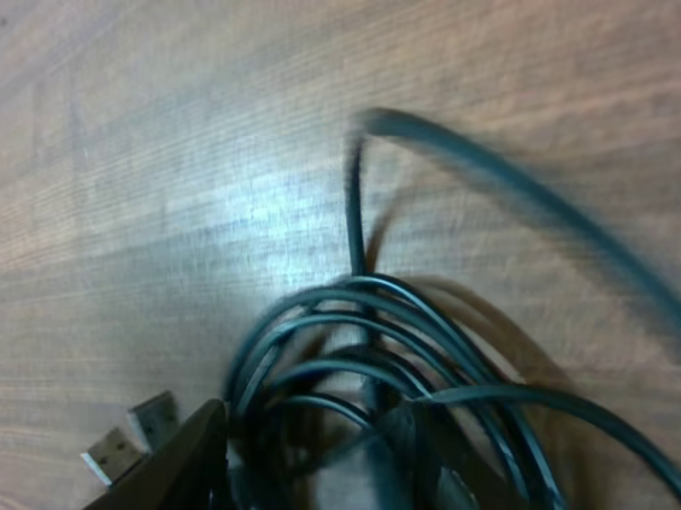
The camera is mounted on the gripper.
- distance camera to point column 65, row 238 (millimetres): 215
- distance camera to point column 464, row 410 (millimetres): 115
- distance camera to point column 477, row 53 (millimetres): 121
